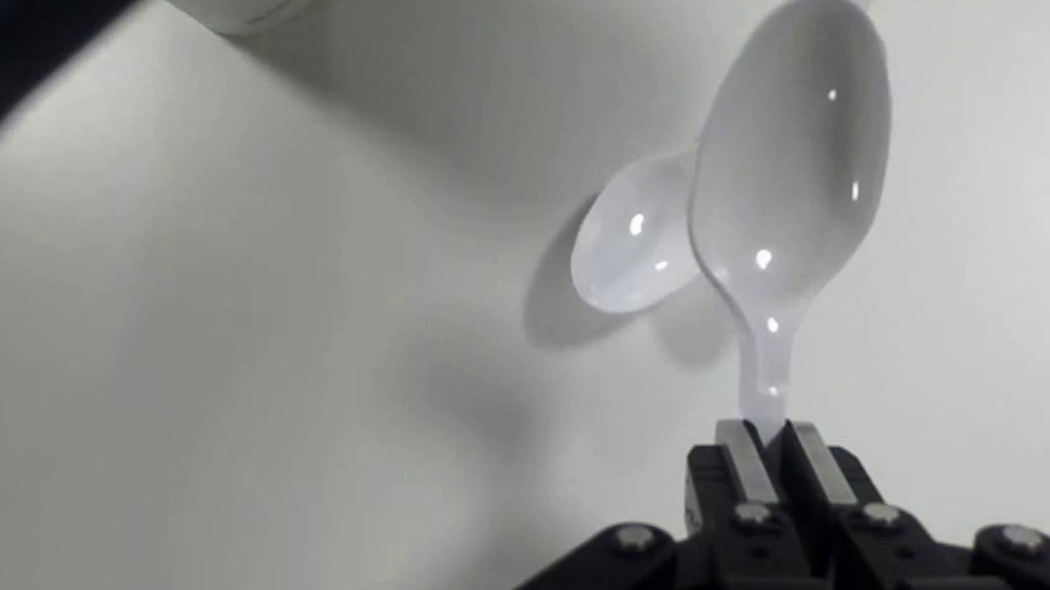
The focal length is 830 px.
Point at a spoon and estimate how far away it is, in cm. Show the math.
Position in the image: (797, 129)
Endpoints: (694, 179), (862, 240)
Size in pixels = √((862 − 694)² + (240 − 179)²) = 179 px
Real size ≈ 3.6 cm
Distance from the camera = focal length × real size / size in pixels = 830 × 3.6 / 179 = 16.7 cm
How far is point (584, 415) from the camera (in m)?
0.241
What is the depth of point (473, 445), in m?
0.244
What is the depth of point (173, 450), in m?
0.256
